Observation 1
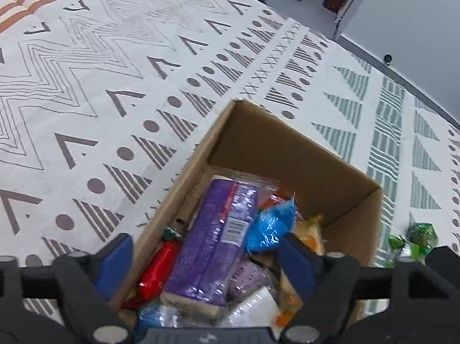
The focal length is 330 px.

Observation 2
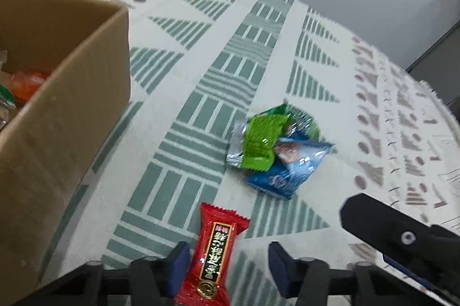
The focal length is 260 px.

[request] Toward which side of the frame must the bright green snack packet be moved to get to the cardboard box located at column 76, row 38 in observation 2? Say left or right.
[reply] left
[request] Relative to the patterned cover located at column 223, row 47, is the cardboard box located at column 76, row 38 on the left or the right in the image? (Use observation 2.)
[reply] left
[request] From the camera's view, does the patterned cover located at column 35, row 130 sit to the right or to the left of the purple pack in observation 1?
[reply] left
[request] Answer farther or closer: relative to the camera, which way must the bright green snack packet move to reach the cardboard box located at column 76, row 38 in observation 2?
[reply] closer
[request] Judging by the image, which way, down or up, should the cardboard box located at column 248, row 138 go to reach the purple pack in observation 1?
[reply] down
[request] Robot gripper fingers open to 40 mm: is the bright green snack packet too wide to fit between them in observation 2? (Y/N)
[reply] N
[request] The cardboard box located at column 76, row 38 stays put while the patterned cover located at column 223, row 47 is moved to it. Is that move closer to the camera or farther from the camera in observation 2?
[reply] closer
